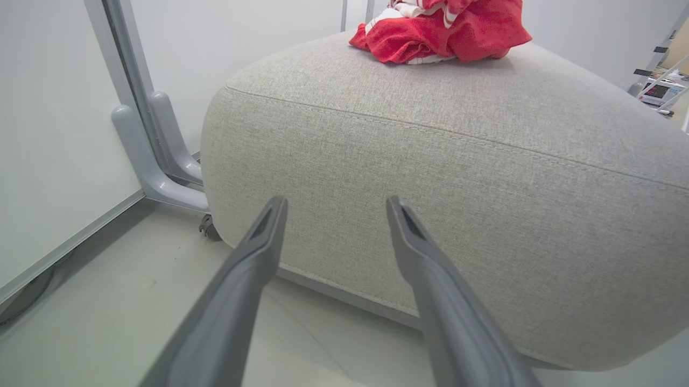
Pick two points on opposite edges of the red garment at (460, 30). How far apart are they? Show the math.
Actual size ≈ 18.5 cm
Edge pixels: (356, 32), (524, 29)
Apparent size = √((524 − 356)² + (32 − 29)²) = 168 px
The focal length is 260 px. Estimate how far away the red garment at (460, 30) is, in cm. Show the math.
Depth = focal length × actual size / apparent size = 260 × 18.5 / 168 = 28.6 cm
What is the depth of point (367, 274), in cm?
30.2
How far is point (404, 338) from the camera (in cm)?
40.6
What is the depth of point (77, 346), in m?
0.351
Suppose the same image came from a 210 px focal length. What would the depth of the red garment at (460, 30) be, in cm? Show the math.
Depth = focal length × actual size / apparent size = 210 × 18.5 / 168 = 23.1 cm
